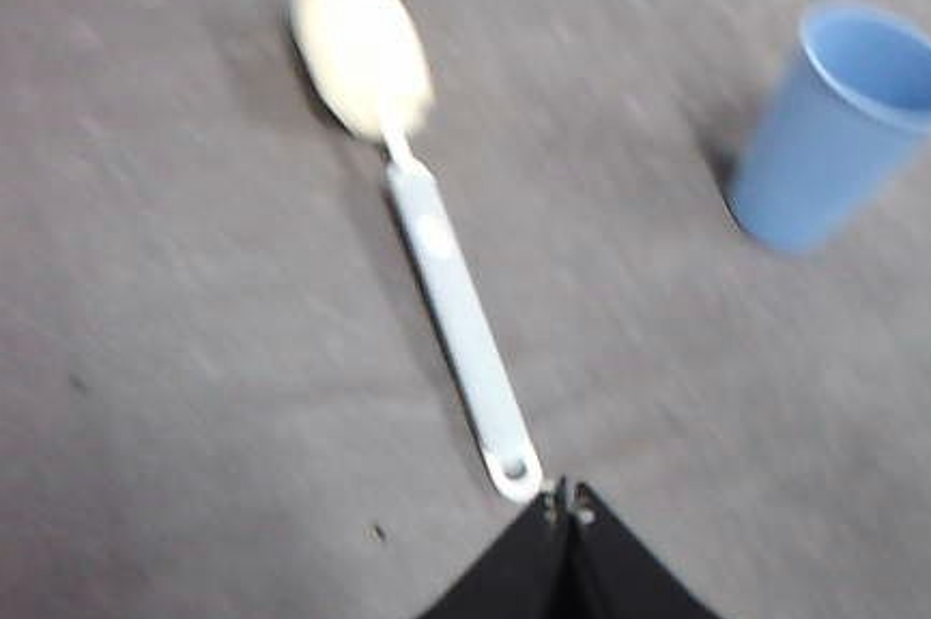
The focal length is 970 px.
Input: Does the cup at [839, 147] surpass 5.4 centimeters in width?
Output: yes
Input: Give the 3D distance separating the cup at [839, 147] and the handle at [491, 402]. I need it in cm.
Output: ~20.0 centimeters
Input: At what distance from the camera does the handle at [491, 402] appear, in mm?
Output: It's 389 millimeters away.
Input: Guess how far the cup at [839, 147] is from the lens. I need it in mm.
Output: Estimated at 448 millimeters.
